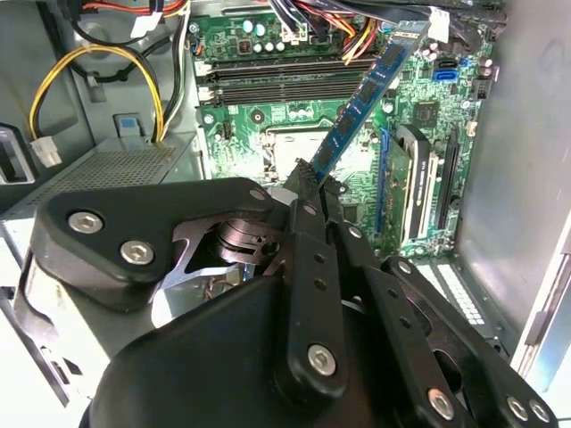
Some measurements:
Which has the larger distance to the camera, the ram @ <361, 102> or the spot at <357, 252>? the ram @ <361, 102>
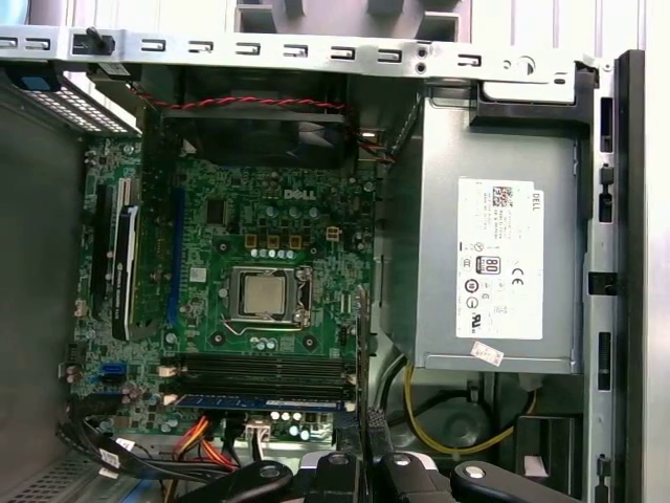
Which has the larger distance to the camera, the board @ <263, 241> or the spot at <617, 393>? the board @ <263, 241>
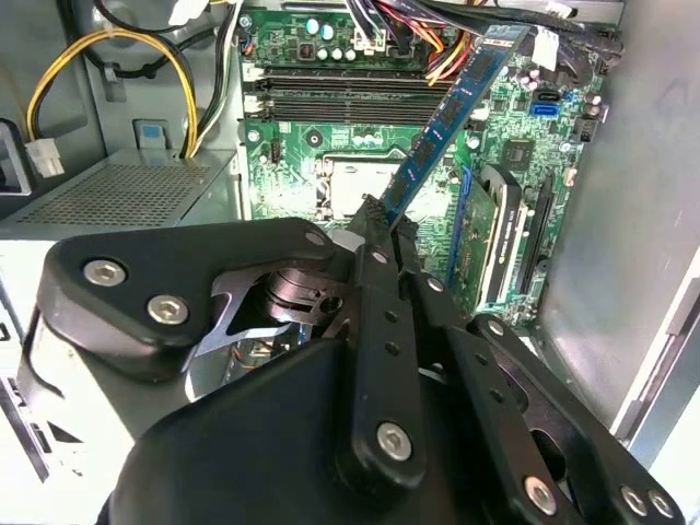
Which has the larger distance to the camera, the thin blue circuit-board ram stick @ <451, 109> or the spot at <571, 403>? the thin blue circuit-board ram stick @ <451, 109>
